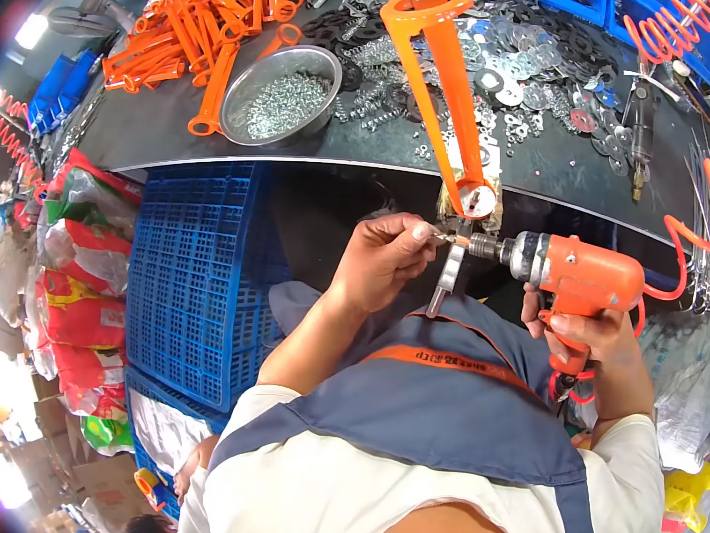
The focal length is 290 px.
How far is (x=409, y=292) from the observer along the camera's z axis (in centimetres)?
50.7

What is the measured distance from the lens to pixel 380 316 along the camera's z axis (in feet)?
1.499

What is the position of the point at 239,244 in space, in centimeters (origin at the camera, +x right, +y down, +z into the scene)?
(-26.2, -5.0, 61.6)

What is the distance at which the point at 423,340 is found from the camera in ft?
1.159

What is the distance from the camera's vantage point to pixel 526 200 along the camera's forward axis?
80.6cm

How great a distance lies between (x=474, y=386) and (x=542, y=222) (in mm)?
768

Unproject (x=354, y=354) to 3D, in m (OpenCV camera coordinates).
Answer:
(-0.003, 0.134, 0.426)

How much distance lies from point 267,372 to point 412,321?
21.9cm

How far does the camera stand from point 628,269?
0.126m

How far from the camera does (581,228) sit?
606 mm

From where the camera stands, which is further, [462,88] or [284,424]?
[284,424]

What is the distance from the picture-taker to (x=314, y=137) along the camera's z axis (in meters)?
0.386

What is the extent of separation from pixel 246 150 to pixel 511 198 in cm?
79.7

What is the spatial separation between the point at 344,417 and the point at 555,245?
0.726 ft

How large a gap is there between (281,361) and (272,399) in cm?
6.7

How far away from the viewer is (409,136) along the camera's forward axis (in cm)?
37.3

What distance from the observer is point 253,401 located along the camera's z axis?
276mm

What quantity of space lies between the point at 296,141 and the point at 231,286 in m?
0.372

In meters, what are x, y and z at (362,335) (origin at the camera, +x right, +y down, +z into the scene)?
(0.010, 0.105, 0.430)
